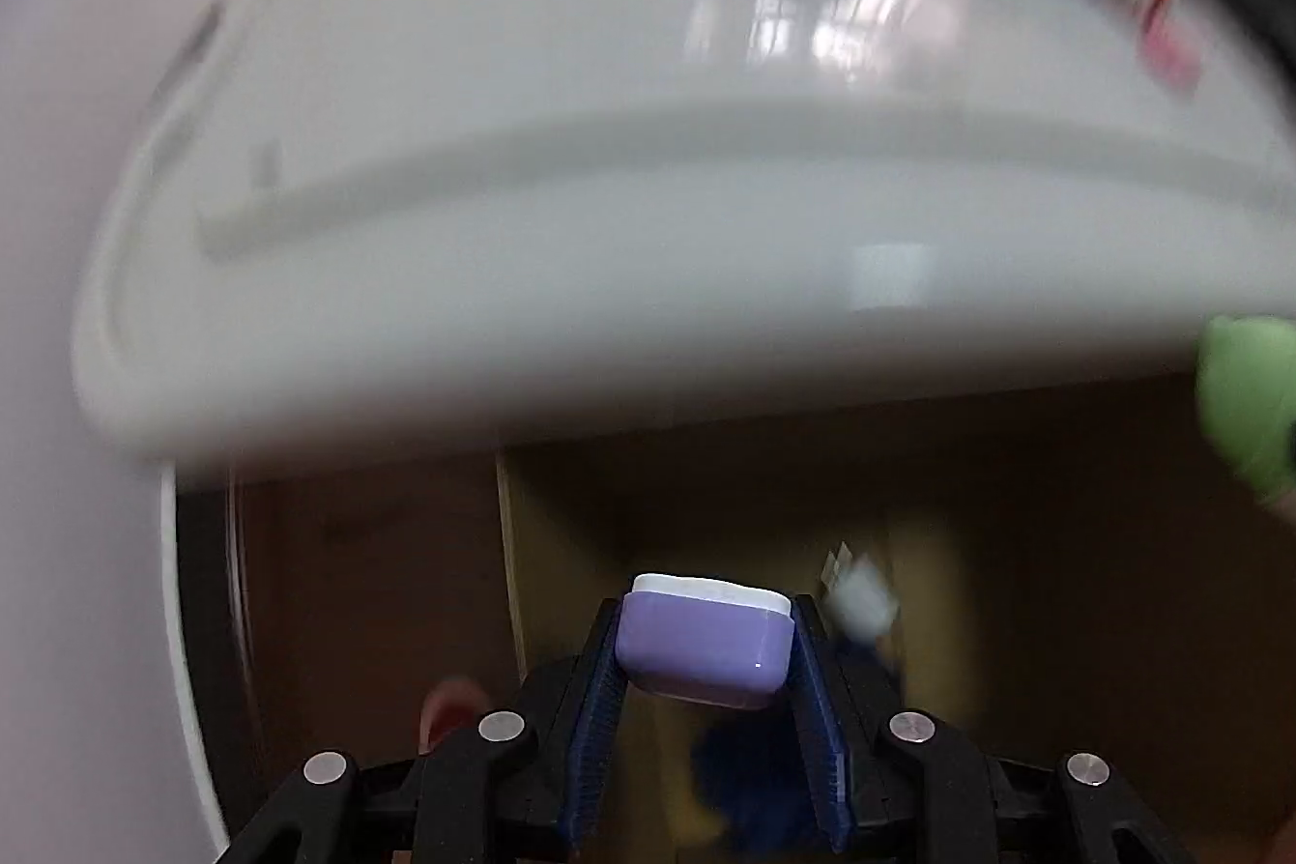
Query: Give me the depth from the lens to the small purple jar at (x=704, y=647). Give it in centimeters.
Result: approx. 10.1 cm
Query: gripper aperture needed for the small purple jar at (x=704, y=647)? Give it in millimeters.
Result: approx. 31 mm
